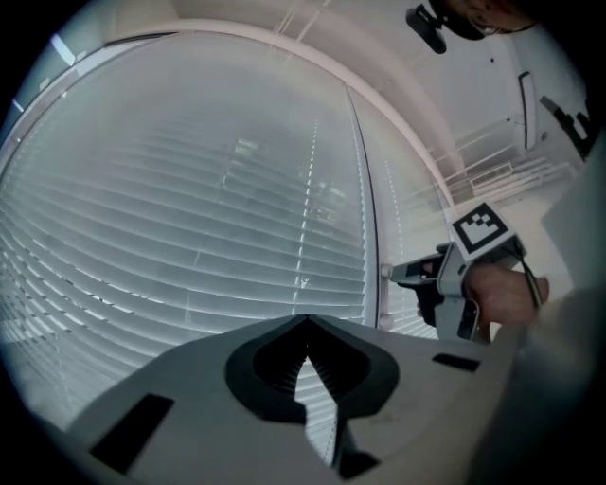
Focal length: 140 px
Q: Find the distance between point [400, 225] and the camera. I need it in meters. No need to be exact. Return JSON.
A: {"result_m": 0.43}
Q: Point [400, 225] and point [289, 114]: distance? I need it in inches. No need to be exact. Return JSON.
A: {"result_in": 19}
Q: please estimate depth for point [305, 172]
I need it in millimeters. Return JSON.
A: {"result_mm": 272}
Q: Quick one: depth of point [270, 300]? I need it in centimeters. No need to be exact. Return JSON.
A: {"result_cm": 19}
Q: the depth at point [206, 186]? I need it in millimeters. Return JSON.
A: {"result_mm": 178}
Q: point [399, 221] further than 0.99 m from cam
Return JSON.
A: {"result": false}
